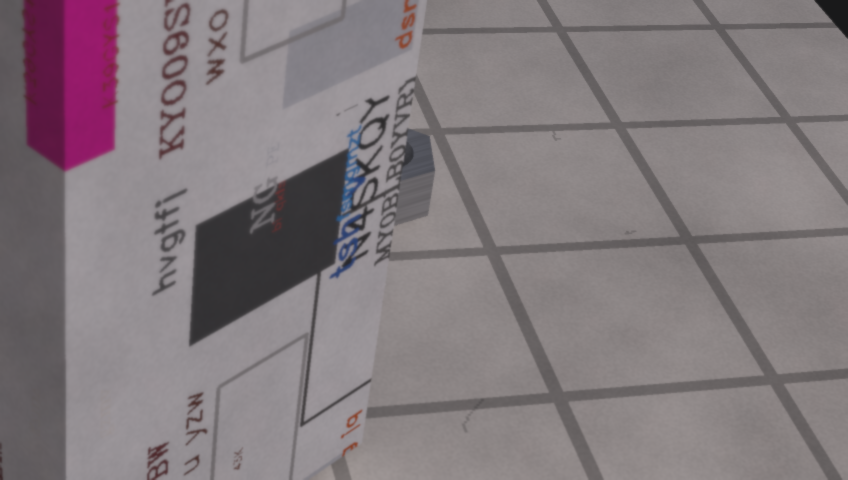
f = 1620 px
[INFO] the surface at (647, 265) camera range: 39.0 cm
[INFO] camera-to-surface at (614, 75) distance: 46.0 cm
[INFO] the surface at (735, 472) distance to camera: 33.6 cm
